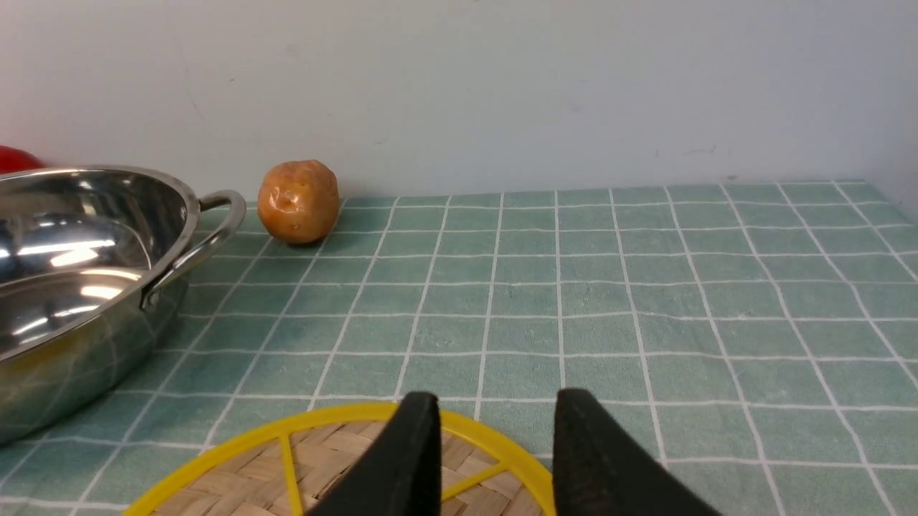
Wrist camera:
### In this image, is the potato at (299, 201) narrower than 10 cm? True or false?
True

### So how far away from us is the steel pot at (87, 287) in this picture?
46.7 cm

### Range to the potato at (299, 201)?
47.6 cm

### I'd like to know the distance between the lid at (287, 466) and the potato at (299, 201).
23.3 cm

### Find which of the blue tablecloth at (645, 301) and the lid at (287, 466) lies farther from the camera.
The blue tablecloth

